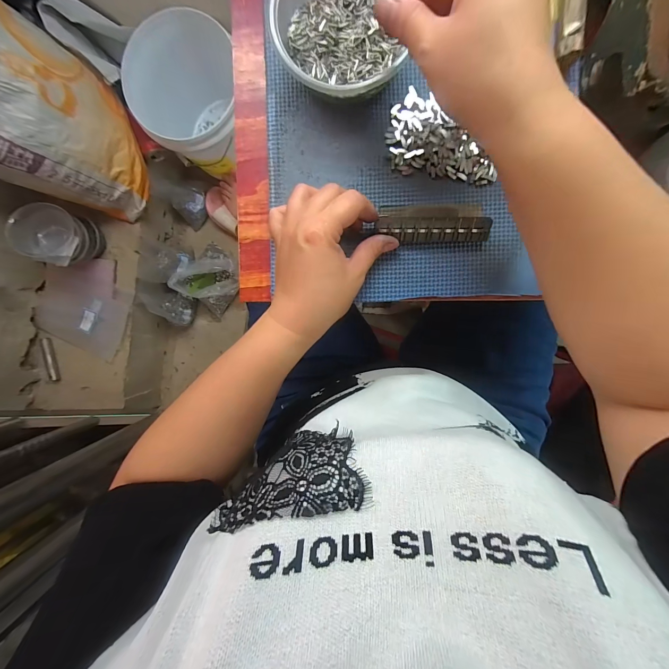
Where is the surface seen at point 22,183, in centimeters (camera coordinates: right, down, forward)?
(-66.3, -32.0, 65.1)

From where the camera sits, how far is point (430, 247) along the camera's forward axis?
28.0 centimetres

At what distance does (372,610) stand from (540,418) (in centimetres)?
38.3

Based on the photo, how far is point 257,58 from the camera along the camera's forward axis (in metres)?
0.29

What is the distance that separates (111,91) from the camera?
0.67m

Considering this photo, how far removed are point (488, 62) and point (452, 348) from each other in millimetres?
358

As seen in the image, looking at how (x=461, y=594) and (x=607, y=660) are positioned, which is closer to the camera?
(x=607, y=660)

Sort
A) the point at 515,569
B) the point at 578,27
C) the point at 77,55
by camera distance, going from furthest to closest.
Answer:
the point at 77,55, the point at 578,27, the point at 515,569

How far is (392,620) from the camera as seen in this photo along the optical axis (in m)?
0.15

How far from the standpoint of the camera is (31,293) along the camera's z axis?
0.83 metres

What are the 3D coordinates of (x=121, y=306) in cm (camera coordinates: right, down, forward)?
(-58.4, -7.7, 84.1)

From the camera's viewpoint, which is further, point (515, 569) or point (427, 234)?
point (427, 234)

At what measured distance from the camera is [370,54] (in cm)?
24.5

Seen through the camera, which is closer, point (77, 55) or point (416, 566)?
point (416, 566)

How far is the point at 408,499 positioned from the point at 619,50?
1.151 ft

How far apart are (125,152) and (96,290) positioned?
364 mm

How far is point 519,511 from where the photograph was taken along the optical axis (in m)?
0.16

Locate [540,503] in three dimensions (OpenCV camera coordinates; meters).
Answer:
(0.108, 0.088, 0.161)

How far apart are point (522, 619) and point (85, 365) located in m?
1.10

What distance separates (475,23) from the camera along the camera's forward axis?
155 mm

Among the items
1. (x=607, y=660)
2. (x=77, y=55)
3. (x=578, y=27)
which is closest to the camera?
(x=607, y=660)

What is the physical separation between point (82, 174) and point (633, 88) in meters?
0.88

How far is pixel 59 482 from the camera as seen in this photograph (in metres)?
0.53
